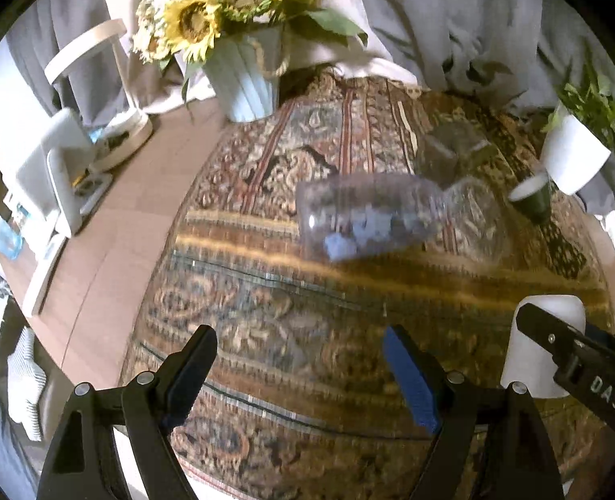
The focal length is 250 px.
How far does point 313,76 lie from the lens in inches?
16.62

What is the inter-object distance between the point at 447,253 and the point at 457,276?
0.026 metres

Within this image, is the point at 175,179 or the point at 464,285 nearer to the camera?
the point at 464,285

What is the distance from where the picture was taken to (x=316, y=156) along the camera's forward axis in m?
0.305

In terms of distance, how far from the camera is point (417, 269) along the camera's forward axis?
0.213 metres

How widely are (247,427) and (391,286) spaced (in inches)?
6.60

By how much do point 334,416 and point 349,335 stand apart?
6.6cm

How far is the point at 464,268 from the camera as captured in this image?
0.689 ft

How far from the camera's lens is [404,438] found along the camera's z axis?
0.451 feet

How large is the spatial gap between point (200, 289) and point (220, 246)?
4.9cm

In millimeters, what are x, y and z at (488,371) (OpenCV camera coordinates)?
(161, 104, 155)

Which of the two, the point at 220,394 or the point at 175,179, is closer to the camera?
the point at 220,394

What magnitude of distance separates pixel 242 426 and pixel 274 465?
0.041m

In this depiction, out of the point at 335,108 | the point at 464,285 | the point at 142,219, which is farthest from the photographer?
the point at 335,108

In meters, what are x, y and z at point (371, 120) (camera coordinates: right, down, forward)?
(0.104, -0.210, 0.353)

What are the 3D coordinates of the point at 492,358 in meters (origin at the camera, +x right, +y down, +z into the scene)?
(0.167, 0.095, 0.160)

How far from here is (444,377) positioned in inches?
2.68

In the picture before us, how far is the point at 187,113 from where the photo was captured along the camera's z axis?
0.446 meters

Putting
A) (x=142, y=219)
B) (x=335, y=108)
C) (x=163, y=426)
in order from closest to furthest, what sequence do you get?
(x=163, y=426) → (x=142, y=219) → (x=335, y=108)

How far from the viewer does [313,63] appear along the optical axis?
0.386 m

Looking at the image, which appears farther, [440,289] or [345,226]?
[440,289]

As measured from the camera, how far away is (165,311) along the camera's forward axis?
0.205 meters

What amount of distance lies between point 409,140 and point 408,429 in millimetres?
357
